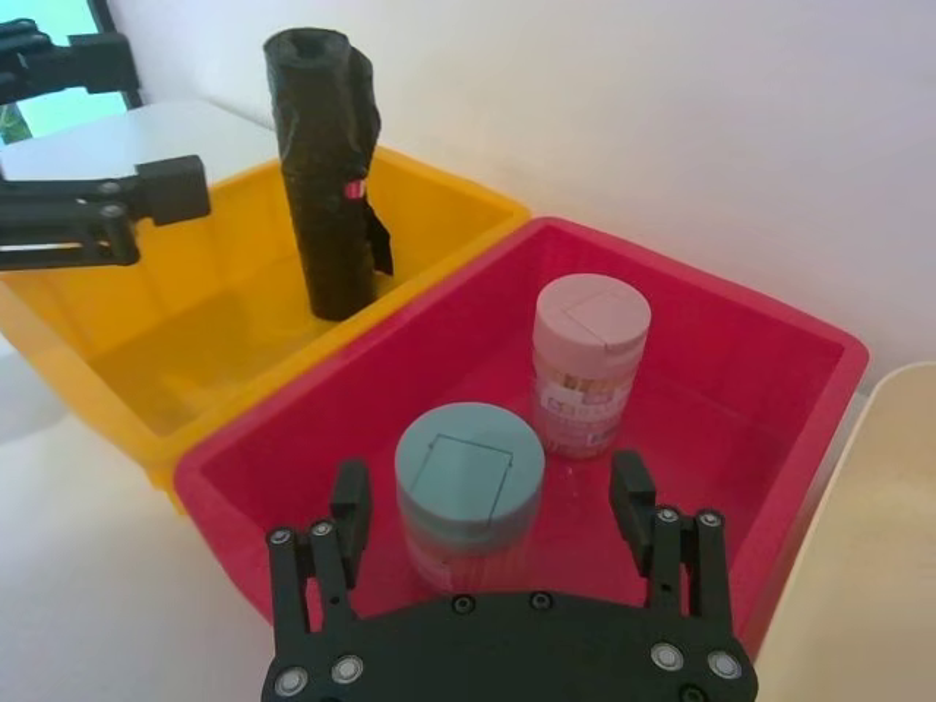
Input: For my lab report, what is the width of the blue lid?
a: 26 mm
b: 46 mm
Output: b
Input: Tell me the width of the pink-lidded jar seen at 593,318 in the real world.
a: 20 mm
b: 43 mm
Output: b
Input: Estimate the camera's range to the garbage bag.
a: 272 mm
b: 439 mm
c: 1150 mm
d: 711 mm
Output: a
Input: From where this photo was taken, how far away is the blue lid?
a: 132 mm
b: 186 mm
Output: b
